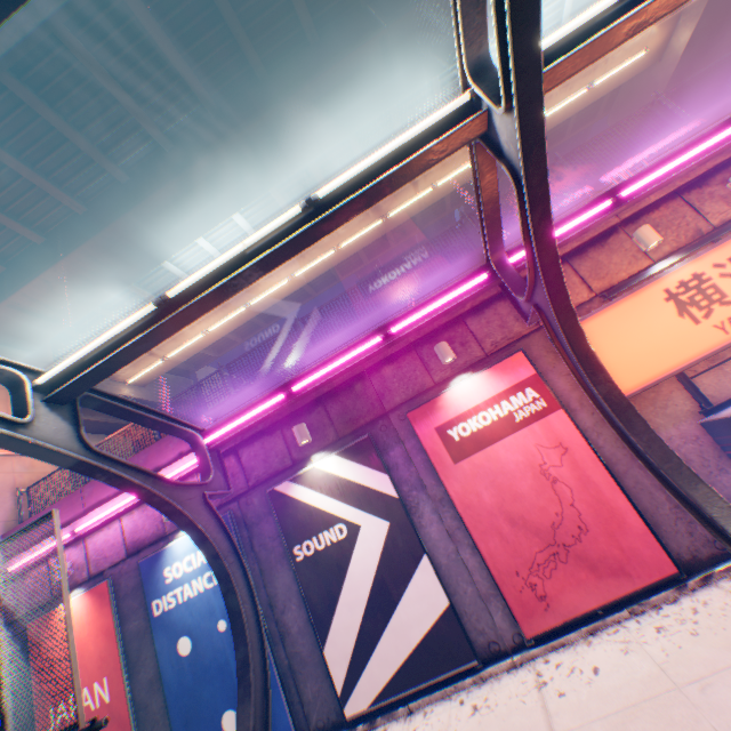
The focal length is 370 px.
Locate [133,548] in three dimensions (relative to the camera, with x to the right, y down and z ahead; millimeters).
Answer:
(-5619, 4432, 8836)

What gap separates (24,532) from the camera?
4.75 m

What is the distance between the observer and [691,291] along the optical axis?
657 cm

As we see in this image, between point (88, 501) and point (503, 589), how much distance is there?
1025cm

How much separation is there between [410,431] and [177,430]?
15.5ft

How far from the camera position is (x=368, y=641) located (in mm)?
6770

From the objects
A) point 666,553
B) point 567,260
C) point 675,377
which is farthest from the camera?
point 567,260

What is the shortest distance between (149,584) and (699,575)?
34.9 feet

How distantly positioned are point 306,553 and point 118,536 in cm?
517

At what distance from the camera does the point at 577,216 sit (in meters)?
6.82

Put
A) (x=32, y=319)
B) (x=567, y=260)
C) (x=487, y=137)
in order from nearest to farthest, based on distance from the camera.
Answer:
(x=487, y=137) < (x=567, y=260) < (x=32, y=319)

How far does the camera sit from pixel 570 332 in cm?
556

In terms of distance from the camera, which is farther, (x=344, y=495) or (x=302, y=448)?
(x=302, y=448)

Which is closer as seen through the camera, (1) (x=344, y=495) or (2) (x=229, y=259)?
(2) (x=229, y=259)

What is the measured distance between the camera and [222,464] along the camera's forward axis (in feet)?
26.2

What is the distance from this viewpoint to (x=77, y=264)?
11.7 m

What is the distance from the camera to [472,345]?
7719mm

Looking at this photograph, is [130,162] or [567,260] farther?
[130,162]

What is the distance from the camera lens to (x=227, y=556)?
6742 mm

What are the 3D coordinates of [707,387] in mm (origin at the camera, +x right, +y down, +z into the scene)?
(5974, 389, 6383)

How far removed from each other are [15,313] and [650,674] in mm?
17894

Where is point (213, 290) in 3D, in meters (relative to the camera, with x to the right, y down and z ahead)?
(-1.99, -0.97, 4.76)

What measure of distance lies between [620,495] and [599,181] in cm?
644
